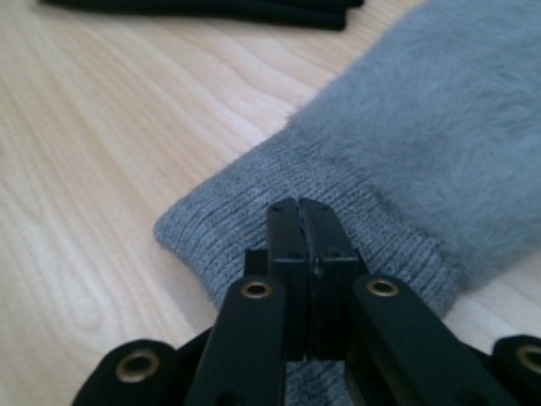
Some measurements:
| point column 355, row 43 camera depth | 0.178 m |
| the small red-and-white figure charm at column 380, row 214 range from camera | Small red-and-white figure charm not visible |
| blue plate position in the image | Blue plate not visible |
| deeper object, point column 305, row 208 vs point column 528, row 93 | Point column 528, row 93 |
